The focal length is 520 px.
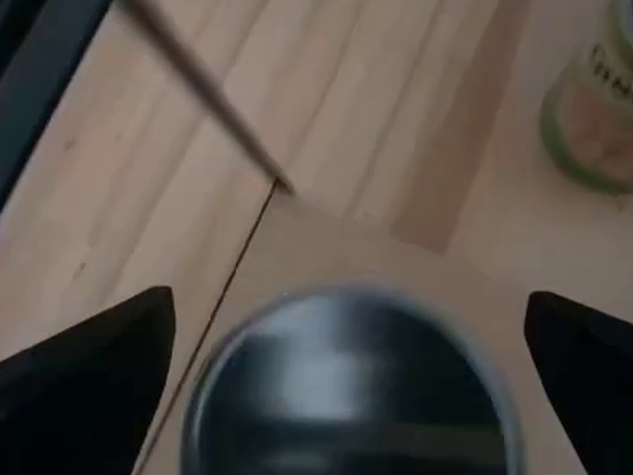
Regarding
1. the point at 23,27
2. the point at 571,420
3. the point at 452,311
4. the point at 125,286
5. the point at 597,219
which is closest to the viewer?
the point at 571,420

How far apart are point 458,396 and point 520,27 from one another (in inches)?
8.72

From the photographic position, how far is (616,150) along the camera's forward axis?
0.196 m

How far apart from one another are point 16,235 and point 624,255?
0.991ft

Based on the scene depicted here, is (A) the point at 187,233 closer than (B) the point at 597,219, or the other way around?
(B) the point at 597,219

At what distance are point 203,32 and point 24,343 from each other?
190 mm

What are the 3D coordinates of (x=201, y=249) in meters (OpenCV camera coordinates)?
(-0.057, 0.006, 0.258)

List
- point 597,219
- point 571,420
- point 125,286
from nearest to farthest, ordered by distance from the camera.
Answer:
1. point 571,420
2. point 597,219
3. point 125,286

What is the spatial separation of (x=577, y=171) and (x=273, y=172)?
142 mm

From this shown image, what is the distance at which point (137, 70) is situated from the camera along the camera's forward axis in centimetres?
28.5

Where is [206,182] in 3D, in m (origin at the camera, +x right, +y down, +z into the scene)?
(-0.057, -0.028, 0.265)

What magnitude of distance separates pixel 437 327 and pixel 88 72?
26.6 cm

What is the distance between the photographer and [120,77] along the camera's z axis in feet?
0.936

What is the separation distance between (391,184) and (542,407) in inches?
4.64

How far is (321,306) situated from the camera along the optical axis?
10.7 cm

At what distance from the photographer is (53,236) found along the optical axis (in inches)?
10.71

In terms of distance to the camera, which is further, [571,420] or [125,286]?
[125,286]

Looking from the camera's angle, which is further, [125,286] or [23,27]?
[23,27]

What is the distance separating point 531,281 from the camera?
0.233 meters

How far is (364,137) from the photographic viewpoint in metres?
0.258

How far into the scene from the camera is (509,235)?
23.8 cm

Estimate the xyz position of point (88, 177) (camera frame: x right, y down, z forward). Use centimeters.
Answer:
(-12.2, -3.2, 27.6)

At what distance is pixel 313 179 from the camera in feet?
0.844
